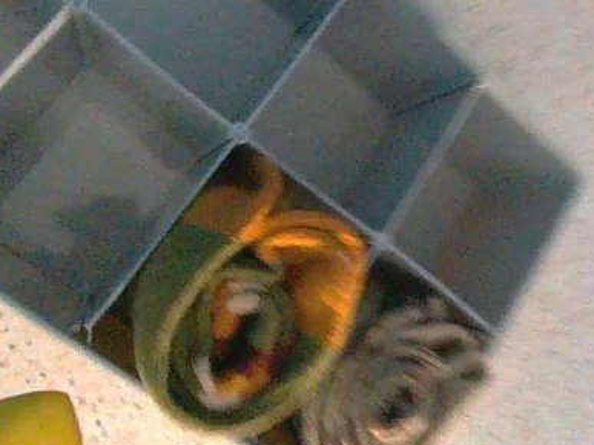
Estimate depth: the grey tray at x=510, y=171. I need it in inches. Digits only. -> 10.5
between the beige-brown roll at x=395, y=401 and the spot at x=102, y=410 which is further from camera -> spot at x=102, y=410
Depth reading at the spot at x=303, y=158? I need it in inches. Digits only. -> 11.1
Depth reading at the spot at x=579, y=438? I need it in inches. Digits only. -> 13.1
